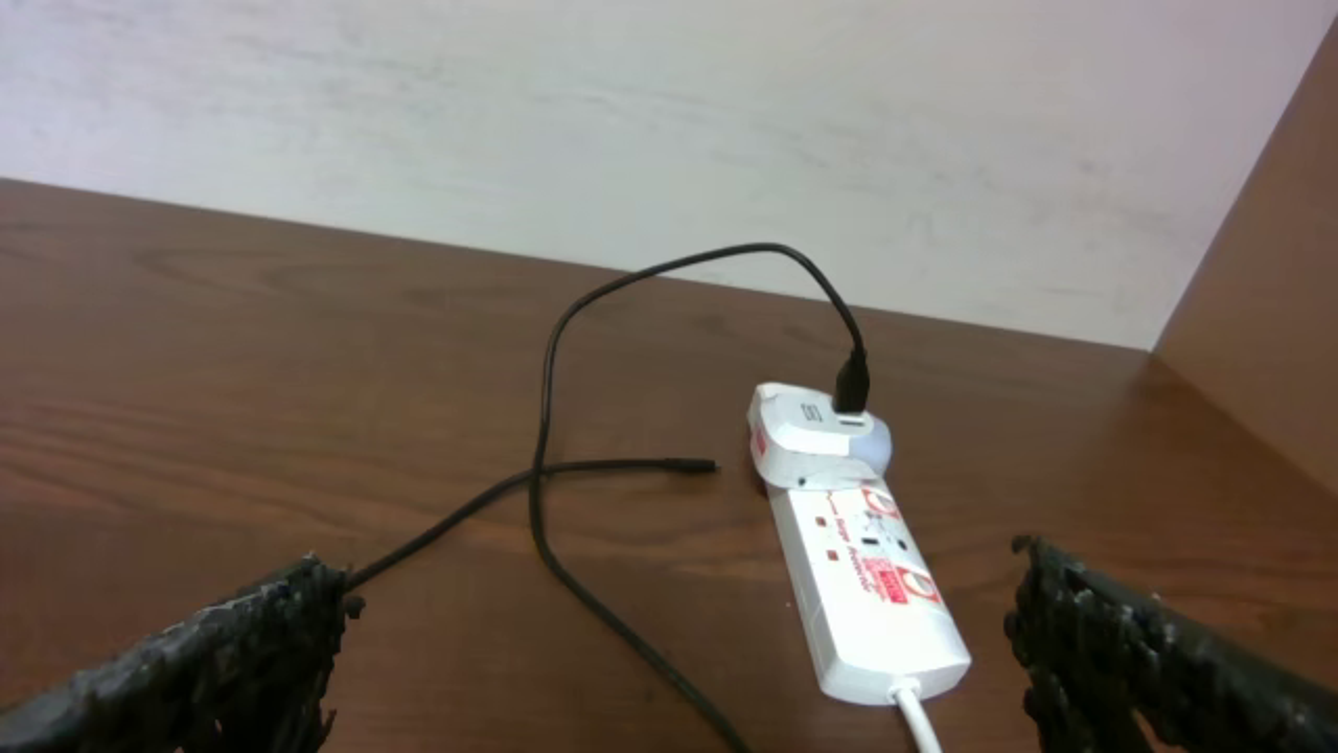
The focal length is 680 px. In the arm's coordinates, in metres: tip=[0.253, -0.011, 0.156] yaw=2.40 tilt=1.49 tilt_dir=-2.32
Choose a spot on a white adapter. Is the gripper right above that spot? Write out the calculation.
White adapter: pixel (881, 630)
Going straight down, the gripper lands: below the picture
Error right in the picture ≈ 0.110 m
Error up in the picture ≈ 0.127 m
Picture right, in the arm's axes = (cos(yaw), sin(yaw)) = (cos(2.40), sin(2.40)) = (-0.737, 0.675)
Picture up, in the arm's axes = (-sin(yaw), cos(yaw)) = (-0.675, -0.737)
Move = error right · picture right + error up · picture up = 0.110 · (-0.737, 0.675) + 0.127 · (-0.675, -0.737) = (-0.167, -0.019) m
Goal = tip + move = (0.253, -0.011) + (-0.167, -0.019) = (0.086, -0.030) m
Length of the move = √((-0.167)² + (-0.019)²) = 0.168 m
Lined up (within 0.02 m)? 0.168 ≥ 0.02, so no
